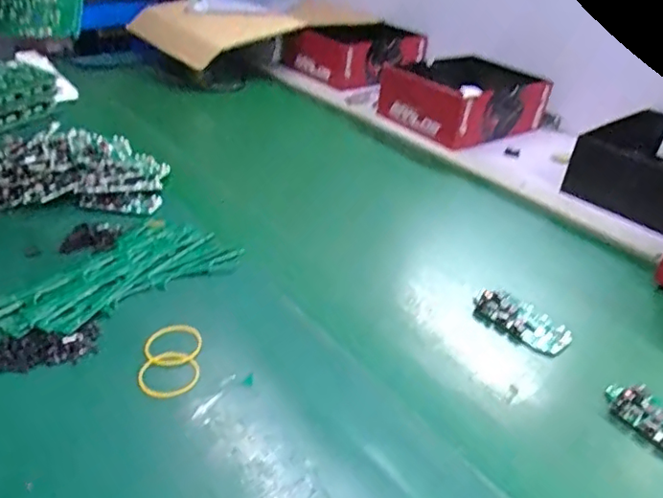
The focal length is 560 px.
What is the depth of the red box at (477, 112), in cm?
97.3
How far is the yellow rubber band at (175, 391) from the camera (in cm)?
45.8
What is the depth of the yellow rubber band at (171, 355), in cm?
48.8
